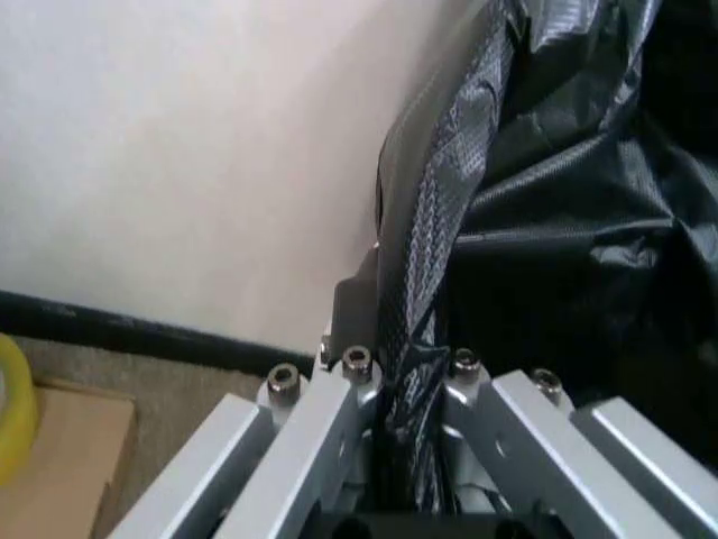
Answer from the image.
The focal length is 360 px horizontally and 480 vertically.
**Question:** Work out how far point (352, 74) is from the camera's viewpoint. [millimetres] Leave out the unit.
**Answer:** 327

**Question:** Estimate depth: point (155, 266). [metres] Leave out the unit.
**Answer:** 0.417

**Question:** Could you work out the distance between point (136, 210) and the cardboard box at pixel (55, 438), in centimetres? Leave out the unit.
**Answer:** 18.2

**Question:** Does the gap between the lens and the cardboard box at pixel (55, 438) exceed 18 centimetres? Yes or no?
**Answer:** yes

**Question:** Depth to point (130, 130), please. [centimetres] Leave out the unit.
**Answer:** 32.6

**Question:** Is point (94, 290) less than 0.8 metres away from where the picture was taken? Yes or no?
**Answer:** yes

